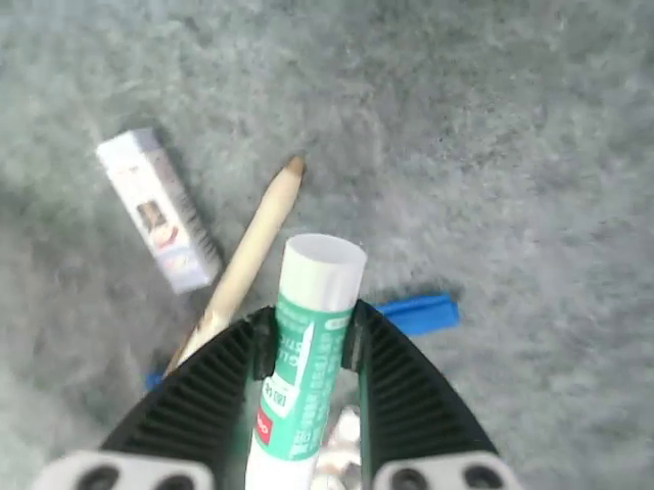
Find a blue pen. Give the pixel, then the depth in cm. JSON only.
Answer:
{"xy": [414, 315], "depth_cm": 18.2}

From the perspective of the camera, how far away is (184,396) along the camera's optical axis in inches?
3.70

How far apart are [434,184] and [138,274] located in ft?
0.422

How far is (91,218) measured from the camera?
190 millimetres

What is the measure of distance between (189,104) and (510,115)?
4.52 inches

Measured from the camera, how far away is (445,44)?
15.4cm

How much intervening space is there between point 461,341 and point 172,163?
13.7cm

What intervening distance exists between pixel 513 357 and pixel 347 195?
0.097 meters

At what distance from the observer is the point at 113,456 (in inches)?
2.95

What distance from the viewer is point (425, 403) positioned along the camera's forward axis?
0.308 ft

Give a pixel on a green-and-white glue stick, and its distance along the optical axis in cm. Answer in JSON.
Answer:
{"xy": [308, 348], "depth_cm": 12.4}

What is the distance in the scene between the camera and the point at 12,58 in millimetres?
170

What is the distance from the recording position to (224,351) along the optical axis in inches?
4.31

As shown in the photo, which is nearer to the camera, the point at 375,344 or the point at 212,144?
the point at 375,344

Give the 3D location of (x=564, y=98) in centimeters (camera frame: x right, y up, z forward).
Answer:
(7.8, 5.0, 15.7)

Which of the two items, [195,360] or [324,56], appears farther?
[324,56]

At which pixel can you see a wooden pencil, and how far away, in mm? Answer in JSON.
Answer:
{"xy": [250, 256], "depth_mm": 181}

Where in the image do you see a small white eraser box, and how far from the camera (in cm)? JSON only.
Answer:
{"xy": [158, 209], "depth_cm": 17.0}

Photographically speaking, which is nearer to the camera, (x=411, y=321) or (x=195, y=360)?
(x=195, y=360)

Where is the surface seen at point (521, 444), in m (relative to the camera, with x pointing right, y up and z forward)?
(0.083, -0.089, 0.207)

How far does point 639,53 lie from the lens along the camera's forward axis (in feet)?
0.492
